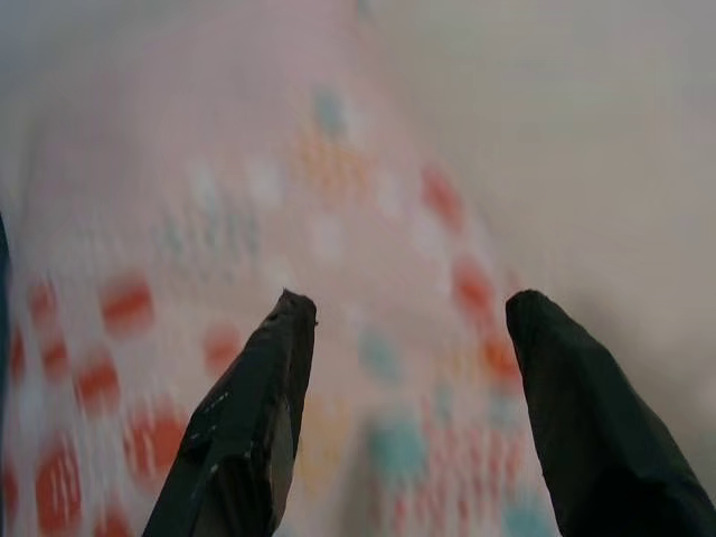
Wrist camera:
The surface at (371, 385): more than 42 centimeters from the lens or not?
no
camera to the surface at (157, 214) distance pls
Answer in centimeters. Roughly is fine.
28 centimeters.
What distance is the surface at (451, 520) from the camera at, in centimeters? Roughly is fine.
The camera is 21 centimeters from the surface at (451, 520).
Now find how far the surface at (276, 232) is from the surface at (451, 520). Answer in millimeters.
Roughly 176 millimeters.
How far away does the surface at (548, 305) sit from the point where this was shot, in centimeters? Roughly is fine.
Its depth is about 10 centimeters.
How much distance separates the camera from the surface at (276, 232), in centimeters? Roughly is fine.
Maybe 27 centimeters.
